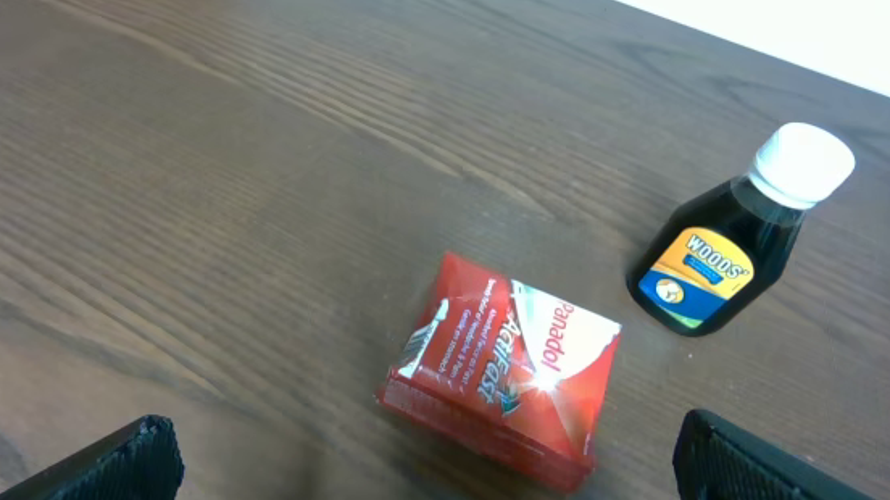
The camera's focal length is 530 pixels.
I need to move sideways to line up with the dark bottle, and the move is 0.134 m right.
Measured along the approach axis, the fingertips are short of the red box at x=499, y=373 by 0.092 m.
Seen from the wrist camera, the red box is offset from the fingertips by 0.033 m right.
The dark bottle lies ahead of the gripper tips, along the gripper axis, by 0.139 m.
